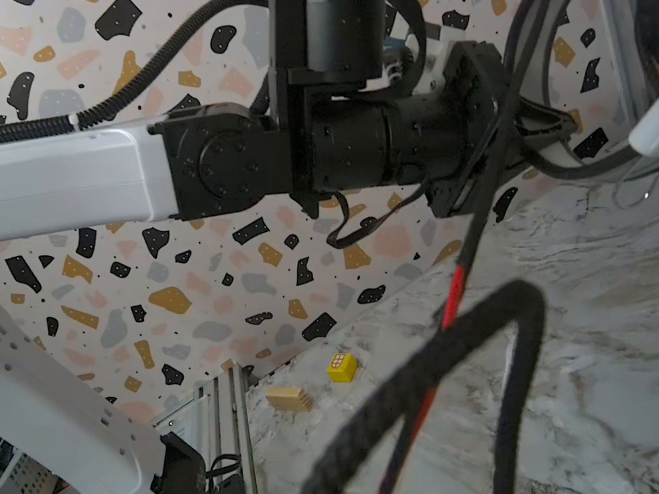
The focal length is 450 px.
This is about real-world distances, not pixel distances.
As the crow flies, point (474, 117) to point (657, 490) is 282 mm.
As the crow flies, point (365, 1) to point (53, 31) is 473 mm.
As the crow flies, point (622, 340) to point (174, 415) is 607 mm.
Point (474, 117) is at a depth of 307 mm.
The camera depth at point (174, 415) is 702 mm.
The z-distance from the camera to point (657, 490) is 345 mm.
